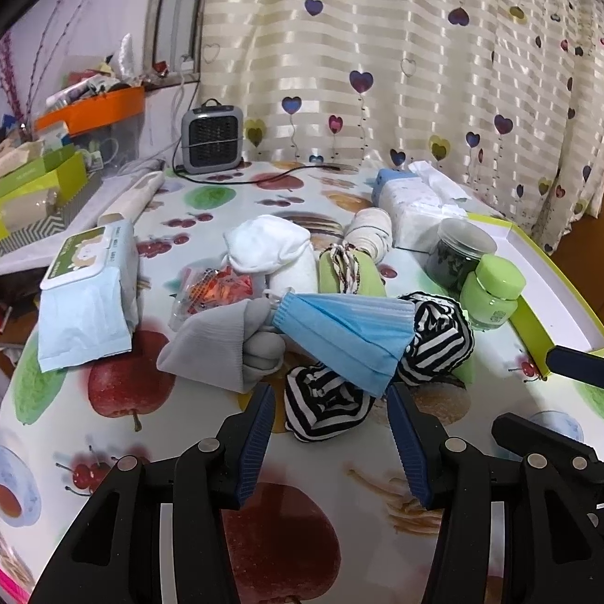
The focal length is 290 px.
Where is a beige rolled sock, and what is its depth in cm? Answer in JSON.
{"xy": [370, 230], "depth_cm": 27.4}
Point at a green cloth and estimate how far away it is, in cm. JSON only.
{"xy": [354, 276], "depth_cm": 22.1}
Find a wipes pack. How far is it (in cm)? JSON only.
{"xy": [89, 288], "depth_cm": 15.2}
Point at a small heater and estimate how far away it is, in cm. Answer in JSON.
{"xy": [212, 137], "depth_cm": 41.9}
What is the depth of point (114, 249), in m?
0.184
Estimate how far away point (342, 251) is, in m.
0.241
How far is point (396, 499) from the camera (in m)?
0.145
